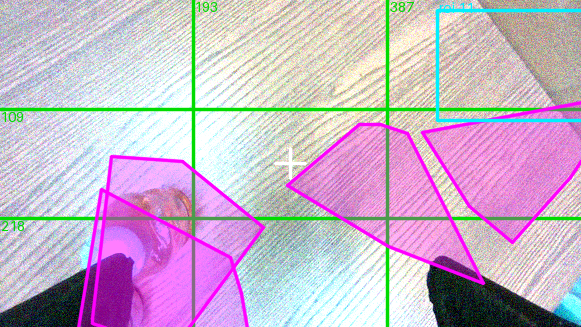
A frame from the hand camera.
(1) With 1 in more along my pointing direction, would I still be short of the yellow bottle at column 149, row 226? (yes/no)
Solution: Yes
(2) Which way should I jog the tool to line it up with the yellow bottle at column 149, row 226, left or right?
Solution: left
